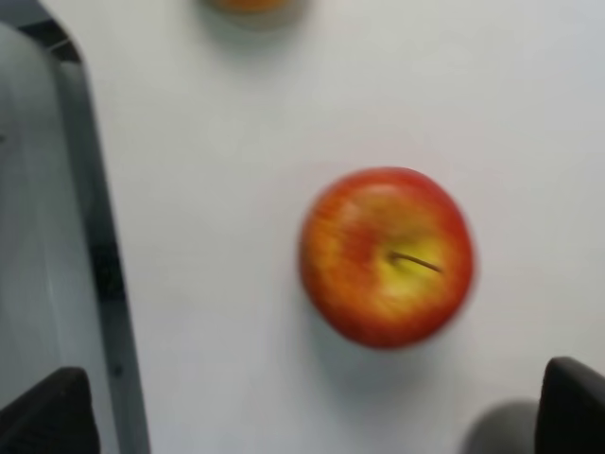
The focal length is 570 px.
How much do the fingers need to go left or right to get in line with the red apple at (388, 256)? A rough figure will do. Probably 3 cm to the right.
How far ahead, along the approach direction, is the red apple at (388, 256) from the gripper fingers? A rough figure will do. Roughly 11 cm ahead of the tips.
